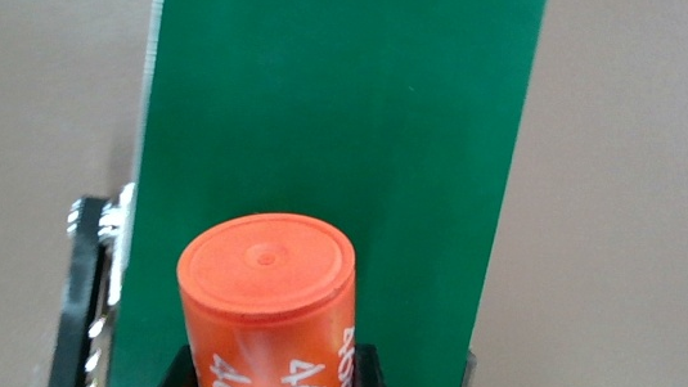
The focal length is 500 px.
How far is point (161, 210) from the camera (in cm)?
18.7
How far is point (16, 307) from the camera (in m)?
0.25
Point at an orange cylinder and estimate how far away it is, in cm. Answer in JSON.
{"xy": [266, 351], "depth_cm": 11.4}
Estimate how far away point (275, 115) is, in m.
0.19
